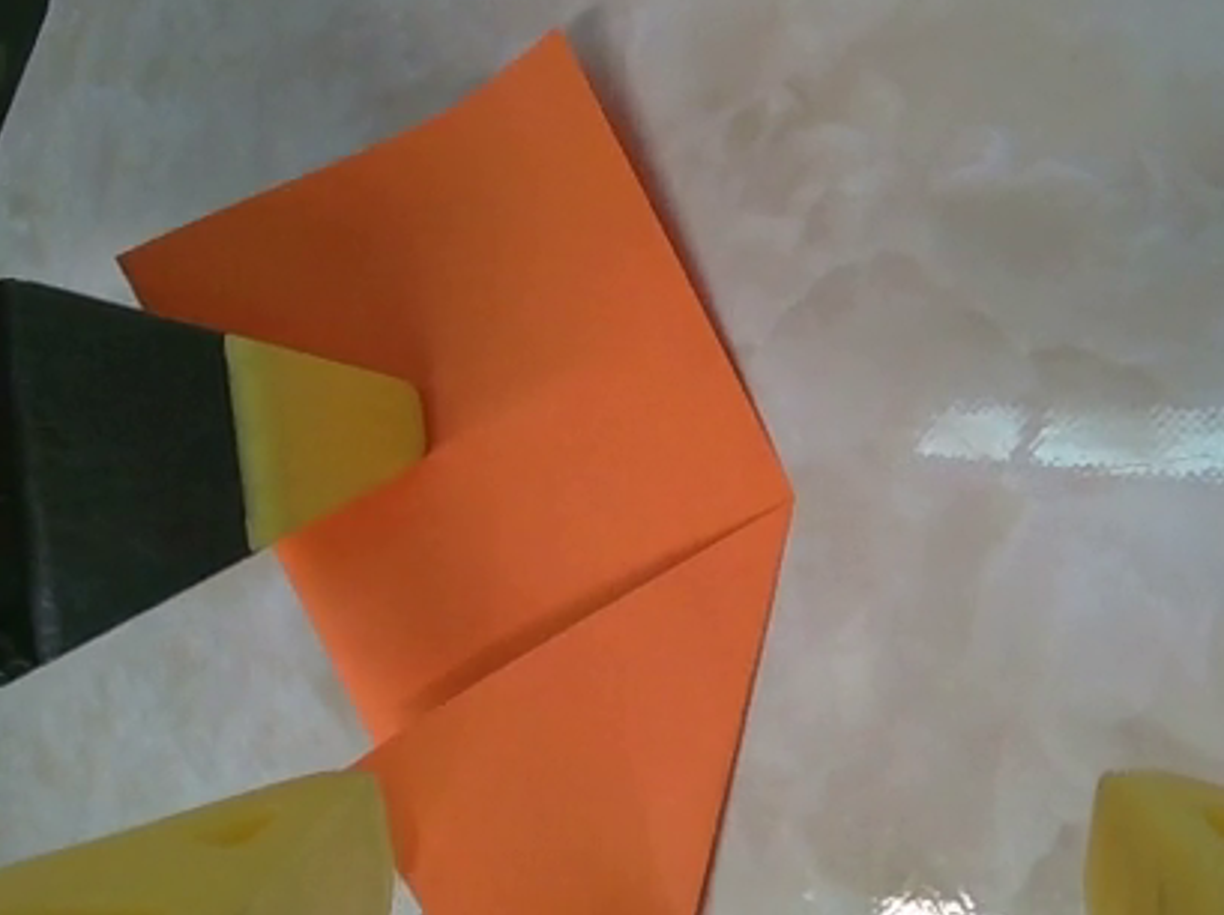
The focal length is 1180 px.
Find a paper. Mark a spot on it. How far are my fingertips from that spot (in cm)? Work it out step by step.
Where the fingertips would meet: pixel (742, 828), depth ~ 9.3 cm
Paper: pixel (537, 611), depth ~ 20.8 cm
Ahead = object depth - fingertip depth = 20.8 - 9.3 = 11.5 cm
Right of the fingertips ~ -3.5 cm
Down from the fingertips ~ 0.5 cm
Total distance = sqrt(ahead**2 + right**2 + down**2) = sqrt(11.5**2 + (-3.5)**2 + 0.5**2) = 12.0 cm
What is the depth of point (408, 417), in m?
0.21
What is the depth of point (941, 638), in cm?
16.9
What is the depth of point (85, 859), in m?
0.07
